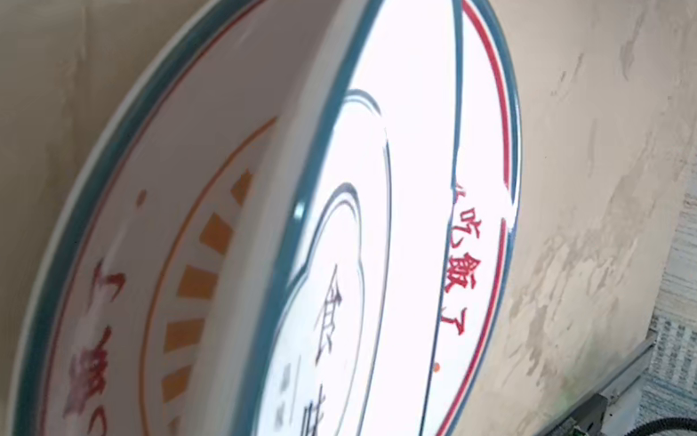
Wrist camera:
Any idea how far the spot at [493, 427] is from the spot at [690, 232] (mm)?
Roughly 468 mm.
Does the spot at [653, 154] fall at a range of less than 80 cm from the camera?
yes
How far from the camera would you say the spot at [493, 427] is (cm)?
37.2 cm from the camera.
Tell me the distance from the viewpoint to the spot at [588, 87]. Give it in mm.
349 mm from the camera.
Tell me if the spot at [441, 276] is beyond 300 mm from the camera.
no
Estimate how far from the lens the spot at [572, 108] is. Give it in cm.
The spot at [572, 108] sits about 33.9 cm away.
